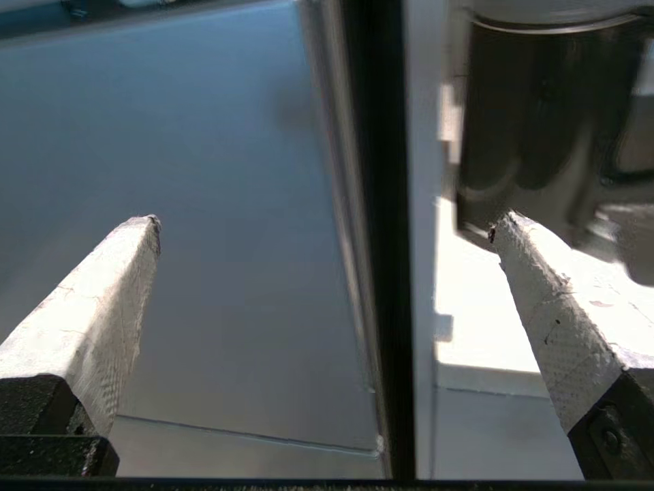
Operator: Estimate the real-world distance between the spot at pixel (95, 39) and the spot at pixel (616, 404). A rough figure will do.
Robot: about 194mm
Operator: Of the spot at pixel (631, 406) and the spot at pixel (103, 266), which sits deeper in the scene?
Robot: the spot at pixel (103, 266)
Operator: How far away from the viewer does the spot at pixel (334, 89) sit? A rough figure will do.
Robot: about 184mm
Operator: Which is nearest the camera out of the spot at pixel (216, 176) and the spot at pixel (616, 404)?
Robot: the spot at pixel (616, 404)
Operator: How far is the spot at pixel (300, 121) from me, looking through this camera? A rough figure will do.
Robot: about 176mm
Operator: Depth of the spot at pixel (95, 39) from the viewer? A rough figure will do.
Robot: about 162mm
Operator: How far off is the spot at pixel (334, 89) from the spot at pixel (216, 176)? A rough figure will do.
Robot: about 65mm
